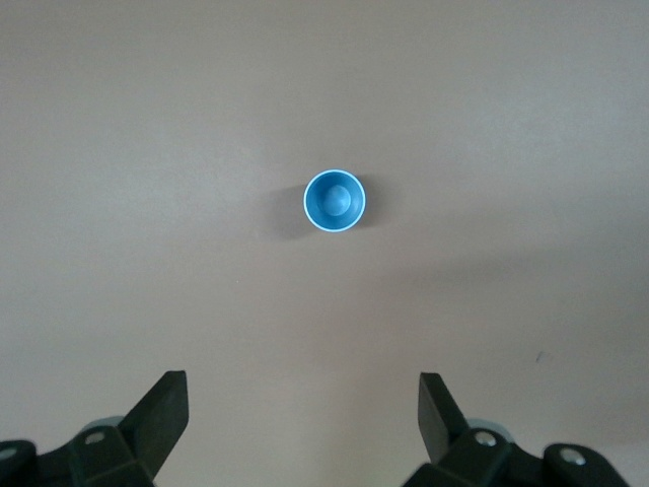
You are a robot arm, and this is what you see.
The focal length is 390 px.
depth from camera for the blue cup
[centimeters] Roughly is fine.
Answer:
58 cm
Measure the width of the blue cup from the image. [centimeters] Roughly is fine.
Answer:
8 cm
